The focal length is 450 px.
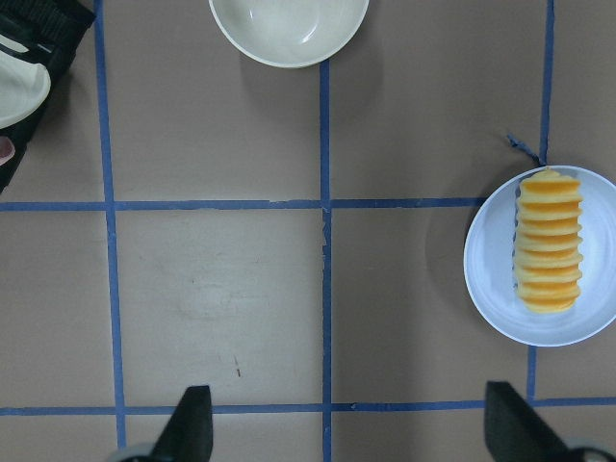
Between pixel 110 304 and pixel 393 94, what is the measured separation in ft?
1.29

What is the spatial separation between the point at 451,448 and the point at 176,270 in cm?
38.7

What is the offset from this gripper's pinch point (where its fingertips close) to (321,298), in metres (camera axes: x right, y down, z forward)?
(0.001, 0.018, 0.350)

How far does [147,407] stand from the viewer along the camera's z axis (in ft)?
1.71

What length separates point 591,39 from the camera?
1.584 feet

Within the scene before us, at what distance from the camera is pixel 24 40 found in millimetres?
432

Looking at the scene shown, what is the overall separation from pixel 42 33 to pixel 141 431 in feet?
1.46

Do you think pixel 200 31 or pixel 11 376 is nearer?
pixel 200 31

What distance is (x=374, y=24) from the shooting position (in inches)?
18.76

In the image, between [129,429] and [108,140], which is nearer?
[108,140]

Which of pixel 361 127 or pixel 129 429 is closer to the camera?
pixel 361 127

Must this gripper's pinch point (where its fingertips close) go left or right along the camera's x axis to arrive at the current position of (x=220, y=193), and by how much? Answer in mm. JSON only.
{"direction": "left", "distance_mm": 112}

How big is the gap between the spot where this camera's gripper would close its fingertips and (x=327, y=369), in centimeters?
37.3

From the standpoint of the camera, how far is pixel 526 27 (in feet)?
1.57

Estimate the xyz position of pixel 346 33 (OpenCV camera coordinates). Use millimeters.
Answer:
(34, -193, 432)

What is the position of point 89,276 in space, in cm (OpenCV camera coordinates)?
(-24.9, 4.9, 50.2)

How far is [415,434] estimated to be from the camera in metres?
0.53

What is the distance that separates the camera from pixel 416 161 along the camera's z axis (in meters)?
0.49

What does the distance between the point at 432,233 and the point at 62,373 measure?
1.492 feet

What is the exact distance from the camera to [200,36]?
47.5 centimetres

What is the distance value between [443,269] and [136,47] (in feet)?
1.36

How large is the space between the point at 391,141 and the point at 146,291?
32.1cm

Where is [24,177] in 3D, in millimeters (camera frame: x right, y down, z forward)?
(-313, -61, 488)

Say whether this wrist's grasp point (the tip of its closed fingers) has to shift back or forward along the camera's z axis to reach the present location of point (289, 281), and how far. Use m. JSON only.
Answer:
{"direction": "forward", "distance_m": 0.347}

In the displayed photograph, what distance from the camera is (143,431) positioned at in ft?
1.72
